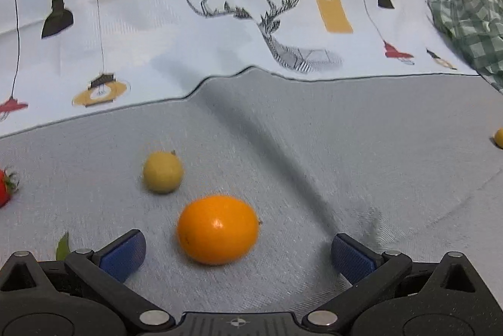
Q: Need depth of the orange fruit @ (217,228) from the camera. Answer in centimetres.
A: 12.7 cm.
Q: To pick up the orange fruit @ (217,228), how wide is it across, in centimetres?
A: 3.9 cm.
